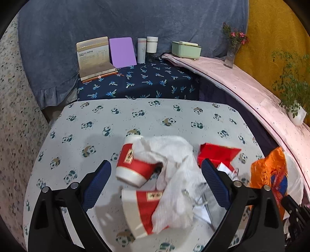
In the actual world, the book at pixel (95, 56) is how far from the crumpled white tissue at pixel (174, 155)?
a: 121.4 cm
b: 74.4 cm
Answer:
b: 74.4 cm
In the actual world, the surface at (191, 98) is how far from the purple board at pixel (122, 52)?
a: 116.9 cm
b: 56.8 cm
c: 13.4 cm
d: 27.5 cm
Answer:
b: 56.8 cm
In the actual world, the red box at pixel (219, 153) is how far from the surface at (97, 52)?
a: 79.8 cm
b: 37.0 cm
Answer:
a: 79.8 cm
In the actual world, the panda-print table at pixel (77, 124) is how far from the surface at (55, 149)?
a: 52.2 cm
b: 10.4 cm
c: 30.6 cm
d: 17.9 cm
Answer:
b: 10.4 cm
